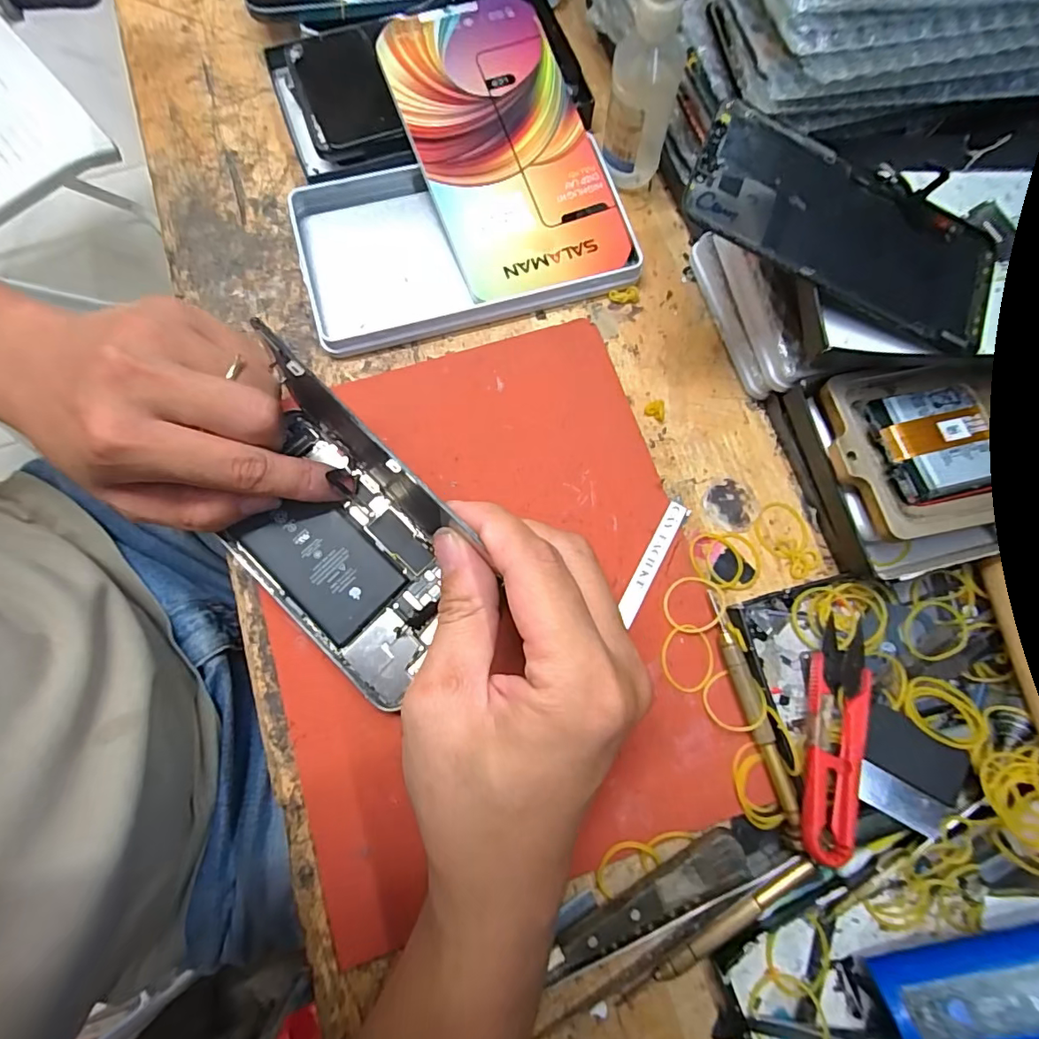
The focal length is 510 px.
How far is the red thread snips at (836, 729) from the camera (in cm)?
22.3
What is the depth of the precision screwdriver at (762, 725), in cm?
23.0
